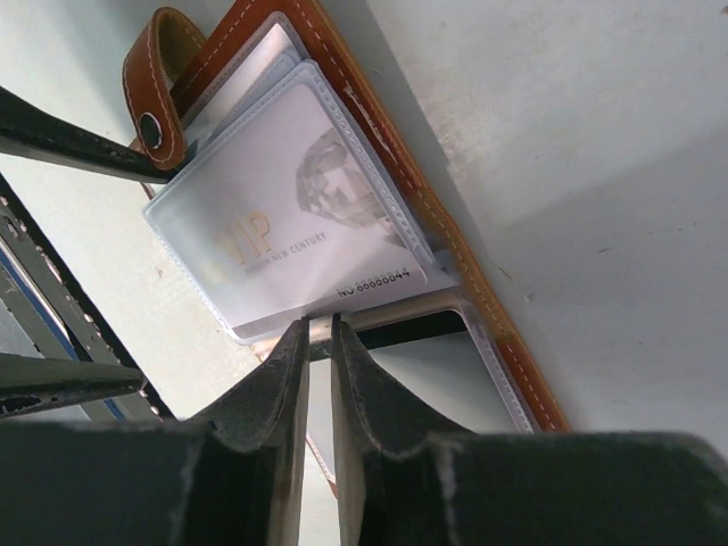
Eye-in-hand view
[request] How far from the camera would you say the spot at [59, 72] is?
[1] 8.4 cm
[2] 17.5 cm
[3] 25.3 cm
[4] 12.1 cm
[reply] [2] 17.5 cm
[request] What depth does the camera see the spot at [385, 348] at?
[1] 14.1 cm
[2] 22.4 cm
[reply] [1] 14.1 cm
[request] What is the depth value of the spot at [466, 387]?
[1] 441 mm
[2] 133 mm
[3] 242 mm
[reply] [2] 133 mm
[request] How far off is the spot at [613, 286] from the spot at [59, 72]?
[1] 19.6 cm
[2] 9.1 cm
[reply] [1] 19.6 cm
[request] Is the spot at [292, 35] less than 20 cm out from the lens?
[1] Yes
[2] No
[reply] [1] Yes
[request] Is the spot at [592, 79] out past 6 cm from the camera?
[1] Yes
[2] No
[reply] [1] Yes
